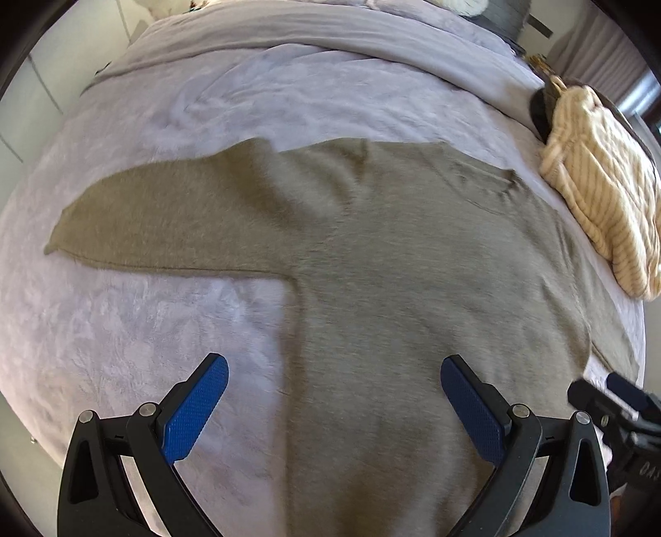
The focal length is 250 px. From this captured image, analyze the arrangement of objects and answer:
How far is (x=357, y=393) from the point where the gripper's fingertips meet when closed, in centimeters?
10.4

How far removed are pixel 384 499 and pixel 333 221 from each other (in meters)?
0.278

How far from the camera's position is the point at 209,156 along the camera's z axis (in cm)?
24.7

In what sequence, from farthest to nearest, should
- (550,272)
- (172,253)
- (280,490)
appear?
(550,272), (172,253), (280,490)

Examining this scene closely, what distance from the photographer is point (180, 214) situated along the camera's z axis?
23.2cm

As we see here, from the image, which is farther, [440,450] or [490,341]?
[490,341]

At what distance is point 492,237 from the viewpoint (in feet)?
0.904

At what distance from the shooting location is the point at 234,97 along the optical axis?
0.982 ft

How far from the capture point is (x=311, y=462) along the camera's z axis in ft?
0.604

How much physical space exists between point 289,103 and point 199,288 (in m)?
0.282

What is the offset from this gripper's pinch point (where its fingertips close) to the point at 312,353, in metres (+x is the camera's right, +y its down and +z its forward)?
(-0.018, 0.028, 0.089)

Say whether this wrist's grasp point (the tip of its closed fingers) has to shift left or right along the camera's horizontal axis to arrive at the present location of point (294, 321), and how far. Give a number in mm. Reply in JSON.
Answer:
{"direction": "left", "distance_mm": 35}

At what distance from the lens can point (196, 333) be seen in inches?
8.43

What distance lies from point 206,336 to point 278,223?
0.130m

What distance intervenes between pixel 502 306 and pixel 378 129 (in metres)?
0.282

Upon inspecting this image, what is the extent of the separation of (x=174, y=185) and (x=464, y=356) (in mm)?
364

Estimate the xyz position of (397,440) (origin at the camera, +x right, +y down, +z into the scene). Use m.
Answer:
(0.058, 0.143, 0.194)

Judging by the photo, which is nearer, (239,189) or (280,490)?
(280,490)

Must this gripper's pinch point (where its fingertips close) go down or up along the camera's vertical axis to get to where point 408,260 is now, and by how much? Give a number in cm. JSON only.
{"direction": "up", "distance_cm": 5.7}

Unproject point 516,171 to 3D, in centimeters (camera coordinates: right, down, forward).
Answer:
(30.9, -18.6, 31.9)

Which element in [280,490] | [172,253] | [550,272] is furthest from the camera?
[550,272]

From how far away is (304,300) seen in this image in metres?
0.234

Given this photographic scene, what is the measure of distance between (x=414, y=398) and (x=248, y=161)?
0.931 feet

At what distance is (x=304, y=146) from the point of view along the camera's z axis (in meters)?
0.283

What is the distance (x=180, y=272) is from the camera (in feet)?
0.742

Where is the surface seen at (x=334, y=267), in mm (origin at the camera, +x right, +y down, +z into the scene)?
(1, -15, 244)
